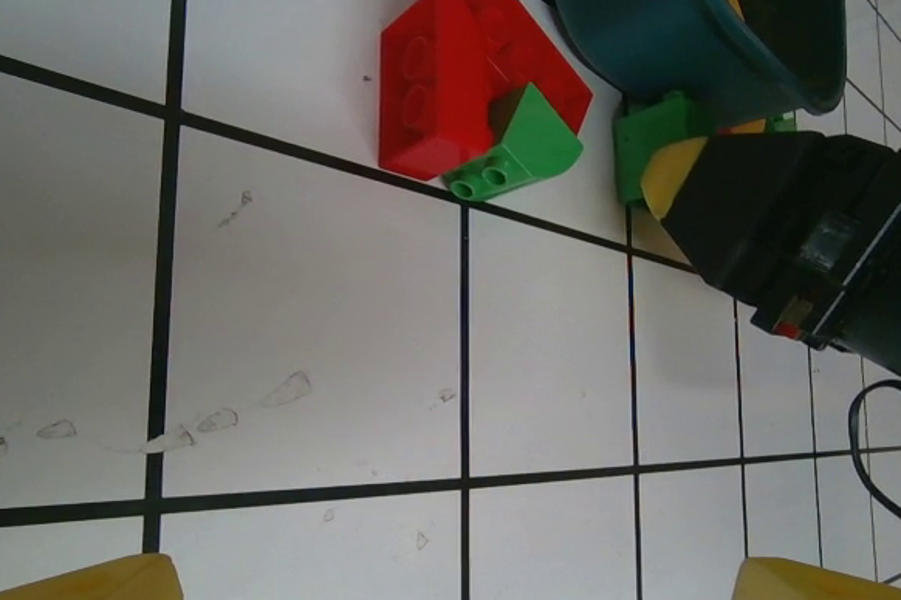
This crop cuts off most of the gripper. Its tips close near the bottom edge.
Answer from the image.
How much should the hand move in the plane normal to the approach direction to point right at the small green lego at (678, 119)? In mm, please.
To line the gripper up with the small green lego at (678, 119) in its own frame, it should move 95 millimetres to the right and 50 millimetres up.
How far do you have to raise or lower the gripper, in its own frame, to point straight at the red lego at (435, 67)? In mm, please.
The gripper's vertical error to the red lego at (435, 67), expressed in its own frame, is 71 millimetres up.
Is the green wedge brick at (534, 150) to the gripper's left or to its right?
Right.
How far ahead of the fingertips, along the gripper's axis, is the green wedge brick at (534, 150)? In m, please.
Still 0.140 metres.
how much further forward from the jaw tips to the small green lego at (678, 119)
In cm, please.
Looks like 20.9 centimetres.
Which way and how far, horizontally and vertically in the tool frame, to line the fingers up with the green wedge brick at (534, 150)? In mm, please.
Move 26 millimetres to the right and 46 millimetres up.
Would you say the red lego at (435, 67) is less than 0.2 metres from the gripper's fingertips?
yes
